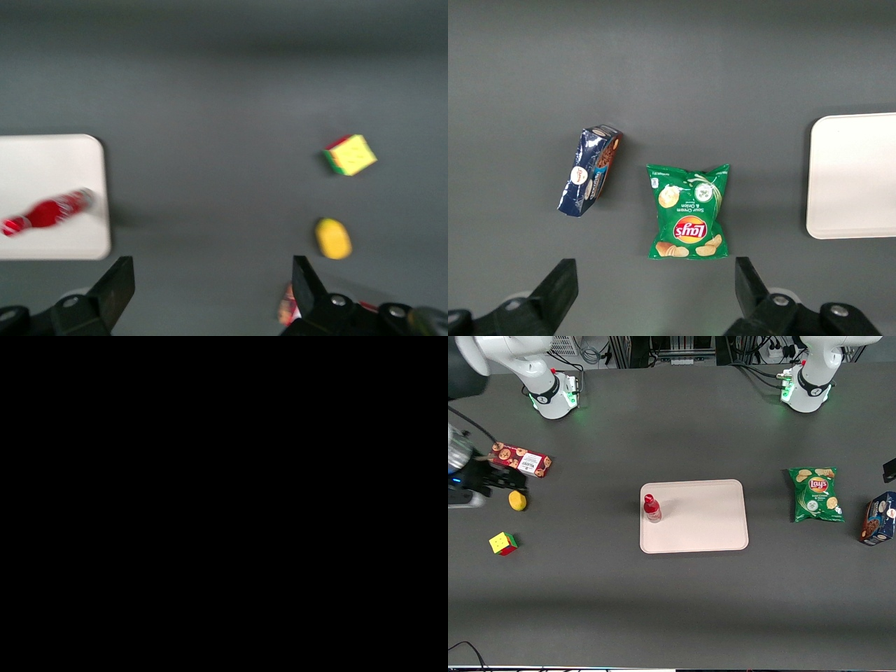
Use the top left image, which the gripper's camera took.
How far into the scene is the tray near x=42, y=157, counting from the camera?
(A) 0.342 meters
(B) 0.561 meters
Answer: B
please estimate depth for the surface at x=413, y=224
(A) 1.196 meters
(B) 0.546 meters
Answer: B
What's the depth to the surface at x=44, y=95?
(A) 0.548 meters
(B) 2.611 meters
(C) 1.196 meters
(D) 0.251 meters
Answer: A
What is the Euclidean distance between the tray near x=42, y=157 and the surface at x=252, y=136?
(A) 0.439 meters
(B) 0.256 meters
(C) 0.149 meters
(D) 0.753 meters
Answer: A
depth of the surface at x=337, y=116
(A) 1.884 meters
(B) 1.000 meters
(C) 0.531 meters
(D) 3.549 meters
Answer: C
What is the depth value of the surface at x=212, y=57?
(A) 2.154 meters
(B) 0.529 meters
(C) 1.068 meters
(D) 0.262 meters
Answer: B
Camera-to-surface at x=293, y=113 range?
(A) 0.266 meters
(B) 0.533 meters
Answer: B
Could you estimate how far the surface at x=252, y=136 is from the camera?
(A) 2.863 meters
(B) 1.643 meters
(C) 0.943 meters
(D) 0.541 meters
Answer: D
